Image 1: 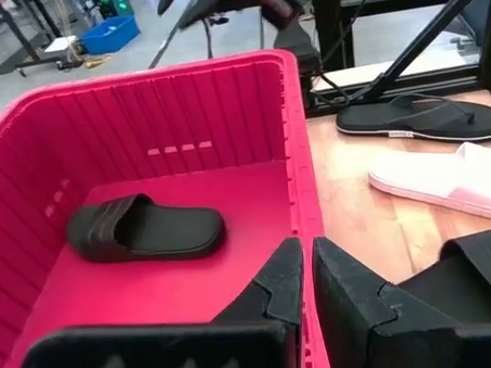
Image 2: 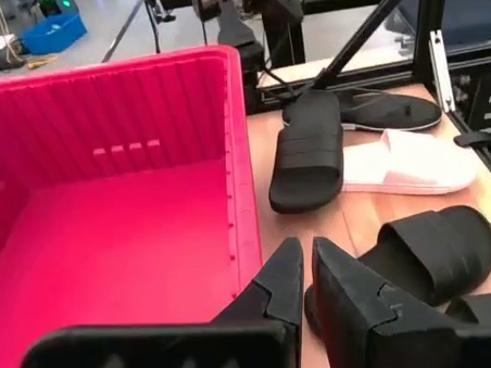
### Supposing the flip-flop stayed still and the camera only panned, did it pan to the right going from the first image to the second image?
no

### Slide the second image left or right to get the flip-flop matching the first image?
left

